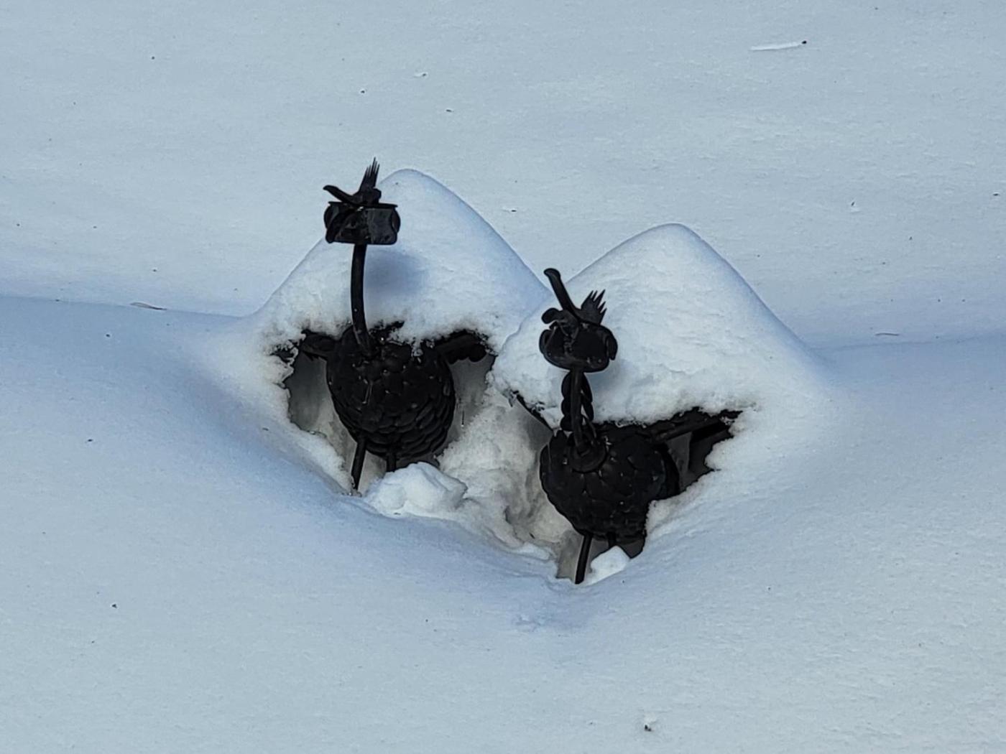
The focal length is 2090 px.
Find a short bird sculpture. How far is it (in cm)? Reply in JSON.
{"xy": [376, 362], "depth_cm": 358.4}
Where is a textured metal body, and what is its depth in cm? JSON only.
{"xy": [608, 480], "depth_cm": 339.8}
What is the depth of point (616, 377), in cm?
342.2
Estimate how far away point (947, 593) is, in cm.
300.8
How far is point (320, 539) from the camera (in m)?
3.274
